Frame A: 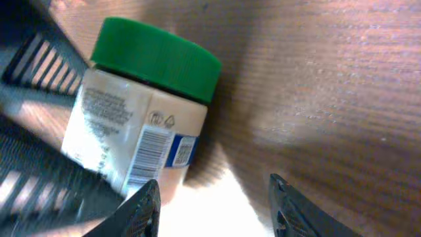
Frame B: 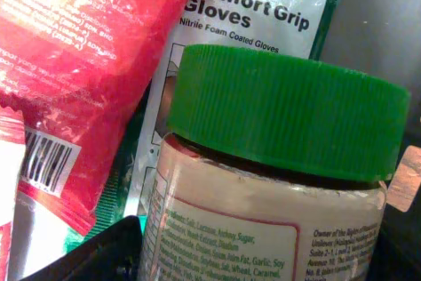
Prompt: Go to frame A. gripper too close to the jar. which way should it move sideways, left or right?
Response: right

